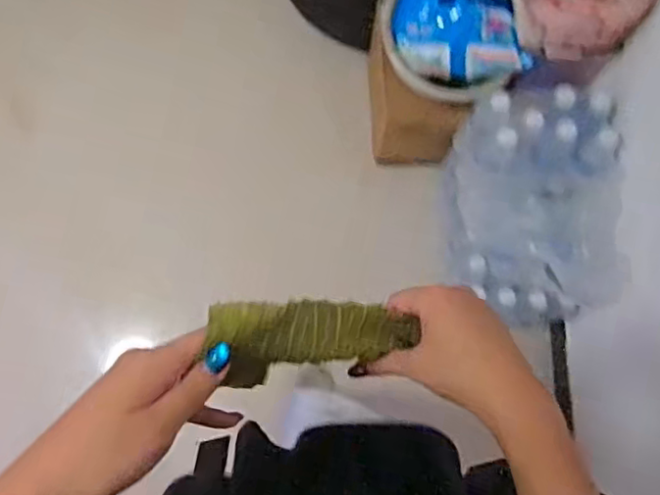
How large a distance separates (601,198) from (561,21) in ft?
1.005

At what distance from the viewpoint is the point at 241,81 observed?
65.83 inches

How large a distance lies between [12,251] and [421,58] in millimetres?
1599

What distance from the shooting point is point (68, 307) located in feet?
6.956

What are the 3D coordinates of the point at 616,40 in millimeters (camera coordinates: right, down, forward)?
(473, -342, 1030)

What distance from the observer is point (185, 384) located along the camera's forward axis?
1.103 ft

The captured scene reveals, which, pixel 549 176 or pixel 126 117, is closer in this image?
pixel 549 176

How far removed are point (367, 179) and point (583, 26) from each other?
2.238 feet

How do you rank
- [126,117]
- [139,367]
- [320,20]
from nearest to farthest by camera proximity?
1. [139,367]
2. [320,20]
3. [126,117]

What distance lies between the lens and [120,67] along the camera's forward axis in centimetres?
168.5

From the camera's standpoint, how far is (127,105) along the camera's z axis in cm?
172.6

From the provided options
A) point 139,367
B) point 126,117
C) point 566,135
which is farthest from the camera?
point 126,117

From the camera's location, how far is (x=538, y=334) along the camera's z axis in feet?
4.582

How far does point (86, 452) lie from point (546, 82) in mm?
964

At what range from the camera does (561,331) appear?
53.24 inches

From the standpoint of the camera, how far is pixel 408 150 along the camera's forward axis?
1.321 m

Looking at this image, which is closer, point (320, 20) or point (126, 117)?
point (320, 20)

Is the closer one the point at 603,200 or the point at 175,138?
the point at 603,200

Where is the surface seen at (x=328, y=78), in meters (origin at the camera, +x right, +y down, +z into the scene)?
(-0.005, -0.436, 1.610)

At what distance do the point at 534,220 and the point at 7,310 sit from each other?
1889mm

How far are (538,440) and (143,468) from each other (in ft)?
0.740

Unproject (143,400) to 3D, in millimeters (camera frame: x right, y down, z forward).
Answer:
(-98, 80, 333)

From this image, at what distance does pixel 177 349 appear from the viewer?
34.1cm
